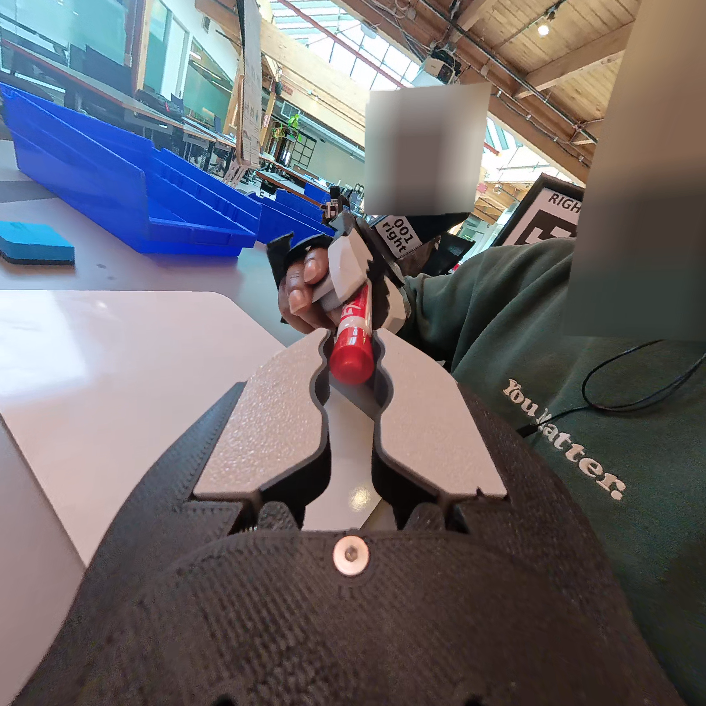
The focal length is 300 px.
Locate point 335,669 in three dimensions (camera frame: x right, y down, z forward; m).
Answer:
(-0.002, 0.041, 0.039)

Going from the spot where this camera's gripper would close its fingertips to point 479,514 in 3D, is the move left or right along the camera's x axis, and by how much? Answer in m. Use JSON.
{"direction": "right", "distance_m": 0.026}

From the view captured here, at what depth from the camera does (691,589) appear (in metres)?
0.165

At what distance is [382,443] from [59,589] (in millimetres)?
156

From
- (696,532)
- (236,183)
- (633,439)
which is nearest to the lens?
(696,532)

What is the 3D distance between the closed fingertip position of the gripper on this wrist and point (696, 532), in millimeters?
232

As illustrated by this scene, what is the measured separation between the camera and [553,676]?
38 millimetres

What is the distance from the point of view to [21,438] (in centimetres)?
16.1

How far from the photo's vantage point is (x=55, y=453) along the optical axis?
161 mm

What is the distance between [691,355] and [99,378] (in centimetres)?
43.0

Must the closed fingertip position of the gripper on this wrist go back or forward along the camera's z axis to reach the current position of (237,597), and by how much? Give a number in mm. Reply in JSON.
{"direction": "back", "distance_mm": 100}

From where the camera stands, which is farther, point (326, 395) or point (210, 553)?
point (326, 395)

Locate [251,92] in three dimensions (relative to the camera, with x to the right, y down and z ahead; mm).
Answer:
(-338, -865, 984)

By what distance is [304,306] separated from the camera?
20.4 cm

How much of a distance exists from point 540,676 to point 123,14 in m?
6.819

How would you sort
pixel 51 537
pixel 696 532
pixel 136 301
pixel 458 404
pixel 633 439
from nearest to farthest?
pixel 458 404, pixel 51 537, pixel 696 532, pixel 633 439, pixel 136 301

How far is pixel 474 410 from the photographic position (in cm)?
8.4

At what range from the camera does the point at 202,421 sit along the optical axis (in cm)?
8.0

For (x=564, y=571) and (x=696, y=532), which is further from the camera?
(x=696, y=532)

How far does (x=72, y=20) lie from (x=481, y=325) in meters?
6.663

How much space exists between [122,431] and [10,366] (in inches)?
3.34

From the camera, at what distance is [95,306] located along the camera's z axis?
27.1 centimetres

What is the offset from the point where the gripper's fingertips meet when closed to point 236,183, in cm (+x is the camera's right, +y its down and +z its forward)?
(-45.1, -64.5, 100.0)

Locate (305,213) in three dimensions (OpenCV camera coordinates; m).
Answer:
(-0.239, -0.709, 1.501)

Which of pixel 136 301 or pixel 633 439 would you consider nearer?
pixel 633 439

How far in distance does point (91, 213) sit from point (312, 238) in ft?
1.290

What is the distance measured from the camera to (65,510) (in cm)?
14.4
